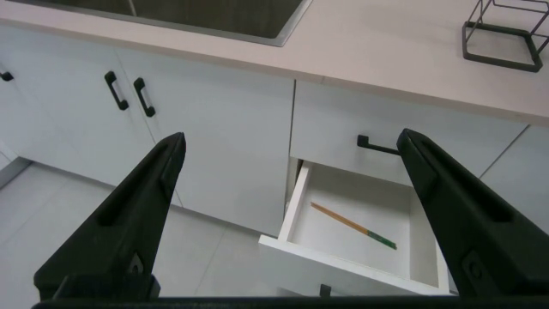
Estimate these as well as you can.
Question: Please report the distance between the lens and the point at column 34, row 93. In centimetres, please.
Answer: around 80.1 cm

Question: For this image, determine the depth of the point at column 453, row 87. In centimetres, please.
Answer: around 45.4 cm

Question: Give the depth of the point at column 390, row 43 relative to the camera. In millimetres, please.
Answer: around 557 mm

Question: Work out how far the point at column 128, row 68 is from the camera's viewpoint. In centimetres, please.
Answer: around 61.5 cm

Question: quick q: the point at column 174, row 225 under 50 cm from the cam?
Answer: nope

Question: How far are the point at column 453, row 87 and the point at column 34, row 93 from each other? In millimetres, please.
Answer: around 1038 mm

